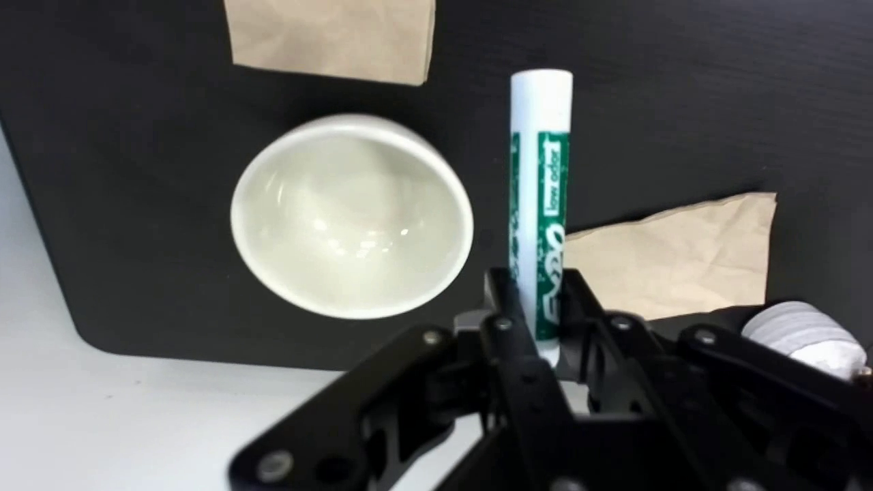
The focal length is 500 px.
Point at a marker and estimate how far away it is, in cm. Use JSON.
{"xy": [539, 170], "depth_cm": 14.7}
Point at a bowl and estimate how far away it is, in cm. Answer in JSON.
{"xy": [352, 211], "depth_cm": 32.2}
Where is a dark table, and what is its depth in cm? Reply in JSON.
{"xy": [156, 204], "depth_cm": 32.4}
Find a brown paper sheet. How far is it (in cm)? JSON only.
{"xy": [672, 256], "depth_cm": 36.6}
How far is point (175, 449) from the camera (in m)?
0.52
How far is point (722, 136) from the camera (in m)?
0.32
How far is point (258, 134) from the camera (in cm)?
29.7
